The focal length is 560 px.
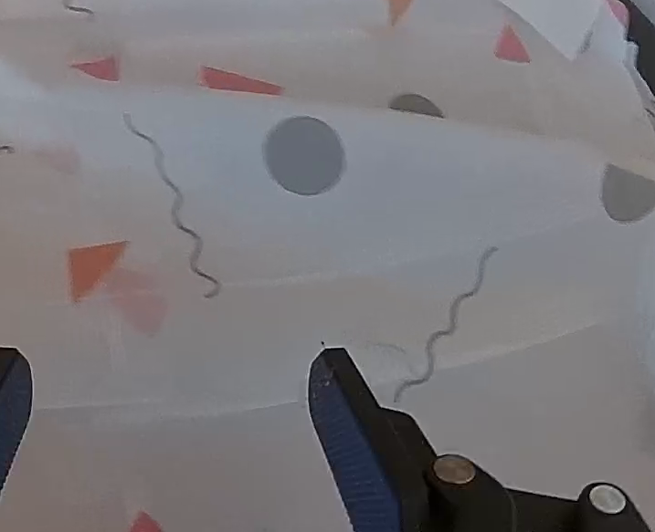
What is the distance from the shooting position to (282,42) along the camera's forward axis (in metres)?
0.268

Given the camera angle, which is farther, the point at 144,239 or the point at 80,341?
the point at 144,239

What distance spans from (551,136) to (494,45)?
0.059 m

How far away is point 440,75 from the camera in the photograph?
0.922 feet

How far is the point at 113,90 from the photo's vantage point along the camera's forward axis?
0.216m

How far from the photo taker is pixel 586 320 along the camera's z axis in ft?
0.743

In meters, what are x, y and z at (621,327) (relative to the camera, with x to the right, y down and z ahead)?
(0.134, 0.030, 0.227)

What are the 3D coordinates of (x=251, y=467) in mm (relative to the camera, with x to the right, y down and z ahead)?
(-23, 69, 182)

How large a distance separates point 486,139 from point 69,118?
0.571 feet

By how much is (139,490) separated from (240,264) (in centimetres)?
9.3

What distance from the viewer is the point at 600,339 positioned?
0.742 feet

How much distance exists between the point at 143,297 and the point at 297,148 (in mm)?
81

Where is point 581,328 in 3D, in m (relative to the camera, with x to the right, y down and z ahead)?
(0.112, 0.029, 0.226)

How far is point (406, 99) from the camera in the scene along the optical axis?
273 mm

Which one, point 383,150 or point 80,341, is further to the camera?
point 383,150

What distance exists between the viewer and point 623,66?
1.068 feet

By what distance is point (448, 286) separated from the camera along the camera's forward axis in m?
0.222

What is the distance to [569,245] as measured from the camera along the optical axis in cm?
21.6

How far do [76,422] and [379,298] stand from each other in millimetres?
120

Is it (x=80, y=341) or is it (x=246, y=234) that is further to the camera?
(x=246, y=234)

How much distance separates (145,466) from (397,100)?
20.2 cm
